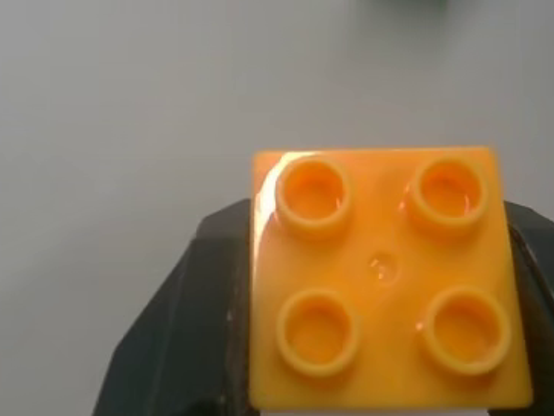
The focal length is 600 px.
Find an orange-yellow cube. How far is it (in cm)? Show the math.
Pixel: (382, 290)
Opposite edges: (252, 279), (514, 277)
Size in the image = √((514 − 252)² + (279 − 277)²) = 262 px
Actual size ≈ 3.2 cm
Depth = focal length × actual size ÷ size in the image = 600 × 3.2 ÷ 262 = 7.3 cm
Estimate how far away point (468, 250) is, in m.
0.075
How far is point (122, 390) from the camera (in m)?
0.061
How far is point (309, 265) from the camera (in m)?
0.075
